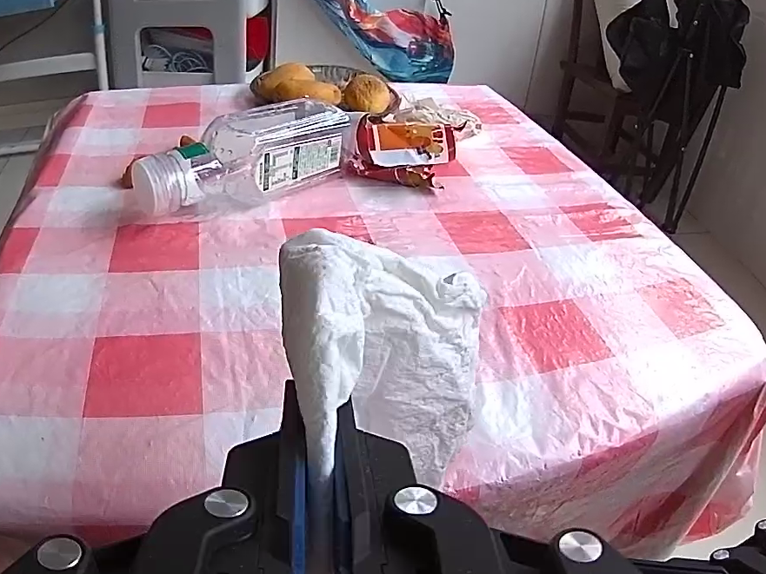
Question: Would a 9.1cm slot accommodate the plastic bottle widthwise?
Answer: yes

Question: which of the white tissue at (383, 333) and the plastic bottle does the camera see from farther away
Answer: the plastic bottle

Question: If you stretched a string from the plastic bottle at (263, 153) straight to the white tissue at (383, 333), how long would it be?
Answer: about 23.7cm

